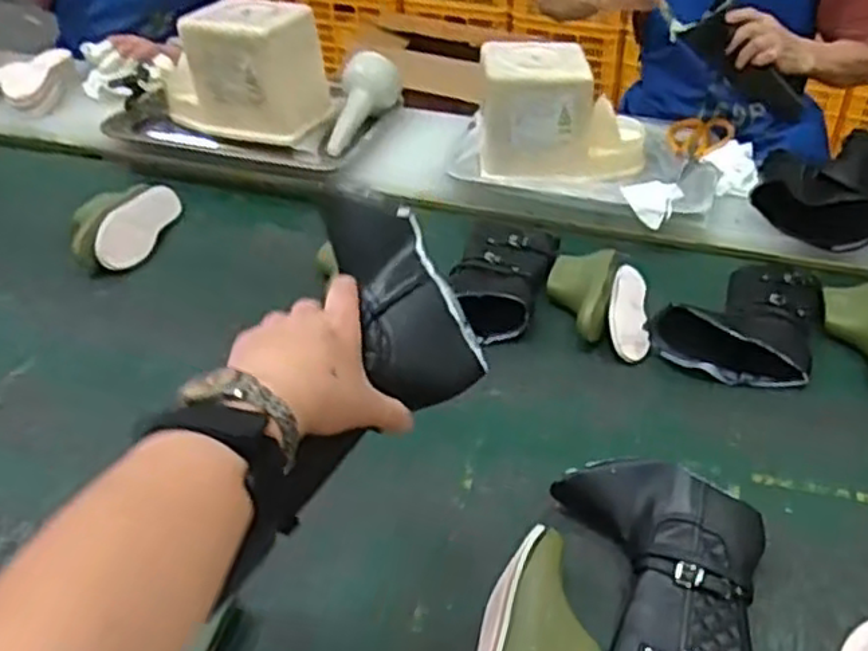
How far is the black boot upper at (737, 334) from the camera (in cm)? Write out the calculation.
Edges: (653, 319), (821, 319)
Physical size: about 21.1 cm
Size in the image = 821 - 653 = 168 px
Focal length: about 810 px
Depth = focal length * physical size / size in the image = 810 * 21.1 / 168 = 101.7 cm
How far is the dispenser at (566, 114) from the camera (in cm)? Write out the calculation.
Edges: (480, 126), (642, 127)
Physical size: about 23.3 cm
Size in the image = sqrt((642 - 480)^2 + (127 - 126)^2) = 162 px
Depth = focal length * physical size / size in the image = 810 * 23.3 / 162 = 116.5 cm
